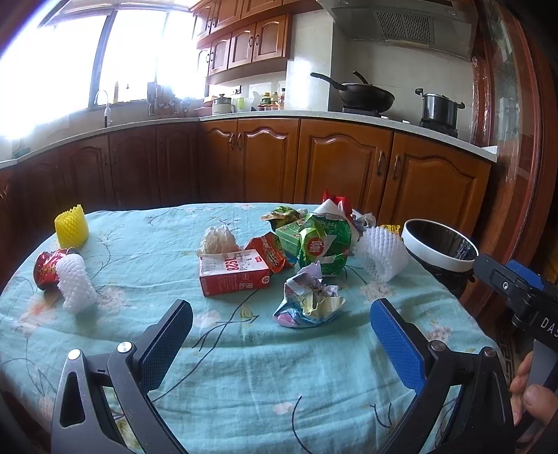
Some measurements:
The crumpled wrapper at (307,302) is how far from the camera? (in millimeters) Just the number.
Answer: 224
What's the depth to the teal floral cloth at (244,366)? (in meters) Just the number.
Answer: 0.184
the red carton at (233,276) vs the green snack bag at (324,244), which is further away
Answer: green snack bag
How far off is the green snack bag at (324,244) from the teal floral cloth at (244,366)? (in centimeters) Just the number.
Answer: 20.7
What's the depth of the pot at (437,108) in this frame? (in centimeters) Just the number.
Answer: 72.3
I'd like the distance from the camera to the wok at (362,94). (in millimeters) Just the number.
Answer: 891
